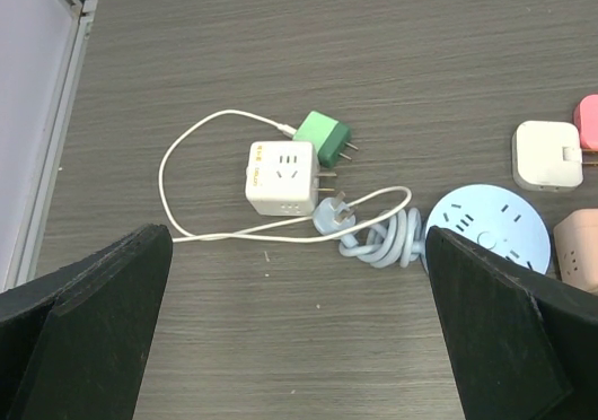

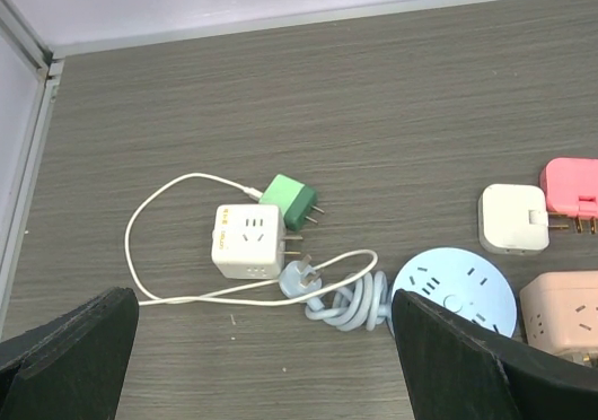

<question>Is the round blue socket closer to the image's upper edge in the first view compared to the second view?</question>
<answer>Yes</answer>
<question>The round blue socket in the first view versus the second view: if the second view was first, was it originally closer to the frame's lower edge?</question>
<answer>Yes</answer>
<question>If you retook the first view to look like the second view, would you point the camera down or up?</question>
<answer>Up</answer>
